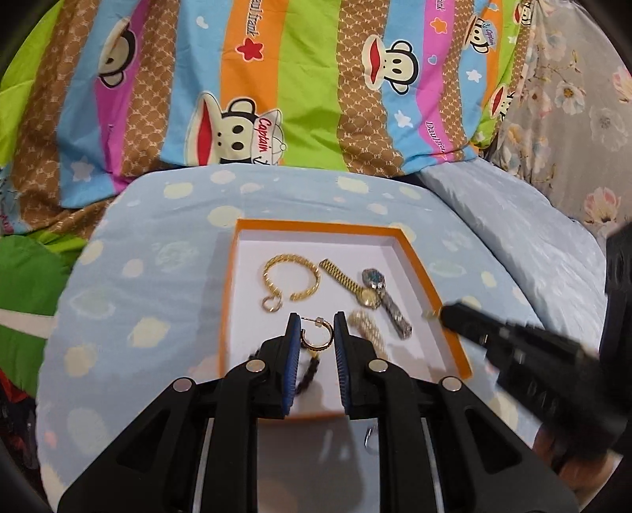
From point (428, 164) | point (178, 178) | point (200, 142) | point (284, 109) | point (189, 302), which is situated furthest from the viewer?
point (428, 164)

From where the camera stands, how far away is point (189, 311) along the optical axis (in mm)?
200

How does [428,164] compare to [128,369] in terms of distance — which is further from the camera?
[428,164]

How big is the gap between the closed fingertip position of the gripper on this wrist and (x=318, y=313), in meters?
0.10

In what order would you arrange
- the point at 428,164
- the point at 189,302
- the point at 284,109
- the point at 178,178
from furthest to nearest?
the point at 428,164, the point at 284,109, the point at 178,178, the point at 189,302

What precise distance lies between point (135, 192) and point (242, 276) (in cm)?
27.0

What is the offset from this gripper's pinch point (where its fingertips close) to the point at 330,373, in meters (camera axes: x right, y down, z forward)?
(0.012, 0.064, 0.056)

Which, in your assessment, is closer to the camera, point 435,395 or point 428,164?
point 435,395

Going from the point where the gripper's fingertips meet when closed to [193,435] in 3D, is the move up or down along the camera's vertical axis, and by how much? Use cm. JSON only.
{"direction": "down", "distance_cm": 2.0}

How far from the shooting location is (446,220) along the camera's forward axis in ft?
1.41

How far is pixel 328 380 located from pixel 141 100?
0.63 m

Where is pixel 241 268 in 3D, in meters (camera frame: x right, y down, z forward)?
(-0.078, 0.013, 0.249)

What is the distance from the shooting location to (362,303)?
24.6 centimetres

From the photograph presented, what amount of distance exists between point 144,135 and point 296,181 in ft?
1.17

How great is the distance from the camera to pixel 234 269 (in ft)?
0.77

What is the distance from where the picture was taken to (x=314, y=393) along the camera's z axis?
171 millimetres

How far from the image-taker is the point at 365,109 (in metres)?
0.52

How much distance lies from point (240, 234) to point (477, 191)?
57.3 centimetres

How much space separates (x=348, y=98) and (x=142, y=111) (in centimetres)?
48.9

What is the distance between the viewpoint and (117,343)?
154mm

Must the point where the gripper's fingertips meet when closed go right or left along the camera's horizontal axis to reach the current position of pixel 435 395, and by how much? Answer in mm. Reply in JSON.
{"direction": "right", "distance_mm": 40}

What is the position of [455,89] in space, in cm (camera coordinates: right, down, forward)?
(50.5, -60.4, 61.4)

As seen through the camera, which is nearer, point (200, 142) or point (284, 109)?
point (200, 142)

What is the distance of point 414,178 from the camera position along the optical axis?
0.56 meters

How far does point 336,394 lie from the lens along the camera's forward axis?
0.568 ft

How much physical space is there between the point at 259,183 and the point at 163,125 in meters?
0.28

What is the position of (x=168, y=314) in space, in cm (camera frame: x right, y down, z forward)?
(-13.7, 5.4, 19.2)
